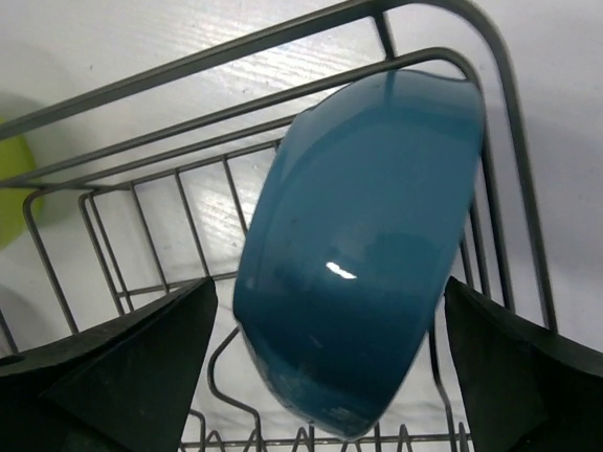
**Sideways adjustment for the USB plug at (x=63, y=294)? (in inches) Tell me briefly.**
This photo doesn't show any USB plug.

**Can the camera see the plain blue bowl right now? Reply YES or NO.**
YES

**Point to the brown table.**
I don't see any brown table in this image.

